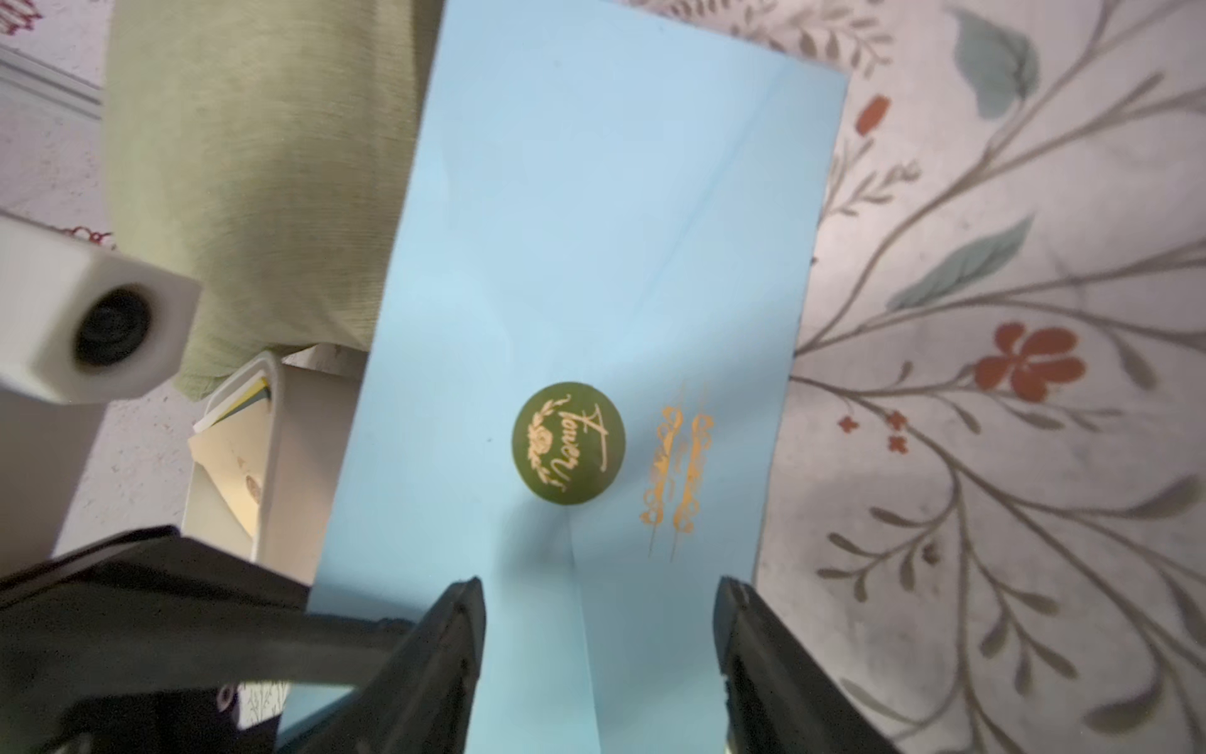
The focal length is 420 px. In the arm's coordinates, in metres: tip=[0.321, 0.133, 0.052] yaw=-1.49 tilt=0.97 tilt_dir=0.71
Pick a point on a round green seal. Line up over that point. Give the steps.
Round green seal: at (568, 449)
Going straight down, the gripper lands at: (671, 588)
Offset right in the image ≈ -0.012 m
Offset up in the image ≈ 0.034 m
Image right, in the arm's axes = (cos(yaw), sin(yaw)) = (cos(-1.49), sin(-1.49)) = (0.081, -0.997)
Image up, in the arm's axes = (-sin(yaw), cos(yaw)) = (0.997, 0.081)
Move = offset right × image right + offset up × image up = -0.012 × (0.081, -0.997) + 0.034 × (0.997, 0.081) = (0.033, 0.015) m
Target = tip + move = (0.321, 0.133) + (0.033, 0.015) = (0.354, 0.148) m
Length of the move = √(0.033² + 0.015²) = 0.036 m
Lined up before the move (within 0.02 m)? 0.036 ≥ 0.02, so no
